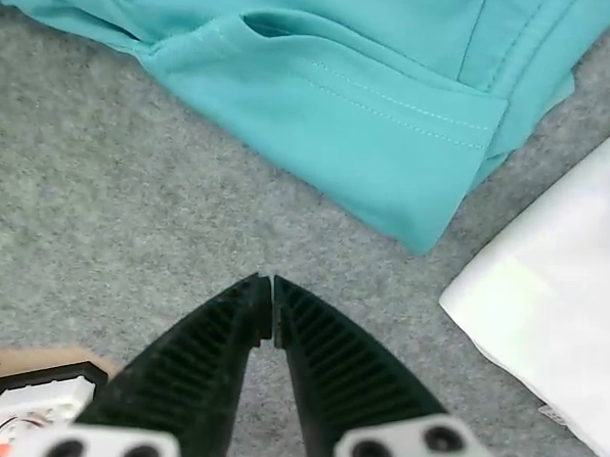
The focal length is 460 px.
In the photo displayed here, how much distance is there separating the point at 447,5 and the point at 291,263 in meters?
0.123

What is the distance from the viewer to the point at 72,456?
7.2 cm

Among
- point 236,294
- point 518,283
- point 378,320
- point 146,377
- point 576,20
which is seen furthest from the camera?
point 378,320

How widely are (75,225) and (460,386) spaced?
0.690 feet

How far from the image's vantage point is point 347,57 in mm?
174

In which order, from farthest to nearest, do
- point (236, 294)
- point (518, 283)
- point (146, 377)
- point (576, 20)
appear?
point (518, 283)
point (576, 20)
point (236, 294)
point (146, 377)

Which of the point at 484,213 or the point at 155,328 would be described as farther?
the point at 155,328

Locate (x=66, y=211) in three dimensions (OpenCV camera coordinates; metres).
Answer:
(-0.107, -0.008, 0.207)

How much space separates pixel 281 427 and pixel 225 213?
135mm

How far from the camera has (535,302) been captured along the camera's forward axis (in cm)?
20.1

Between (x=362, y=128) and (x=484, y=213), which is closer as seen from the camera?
(x=362, y=128)

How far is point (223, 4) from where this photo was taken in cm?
16.5

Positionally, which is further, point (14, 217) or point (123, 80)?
point (14, 217)

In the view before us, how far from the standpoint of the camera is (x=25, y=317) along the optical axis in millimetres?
233

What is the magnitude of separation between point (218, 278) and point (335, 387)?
0.455 feet

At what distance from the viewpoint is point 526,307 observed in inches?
7.93

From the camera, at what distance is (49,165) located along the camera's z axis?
0.198 metres

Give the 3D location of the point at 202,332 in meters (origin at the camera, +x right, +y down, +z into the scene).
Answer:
(-0.024, 0.024, 0.107)

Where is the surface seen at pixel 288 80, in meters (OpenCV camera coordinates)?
(-0.006, -0.056, 0.176)

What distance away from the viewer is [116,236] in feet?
0.697

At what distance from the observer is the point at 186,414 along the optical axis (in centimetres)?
8.4

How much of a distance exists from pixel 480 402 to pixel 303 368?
0.641 feet

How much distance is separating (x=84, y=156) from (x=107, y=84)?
3.3cm
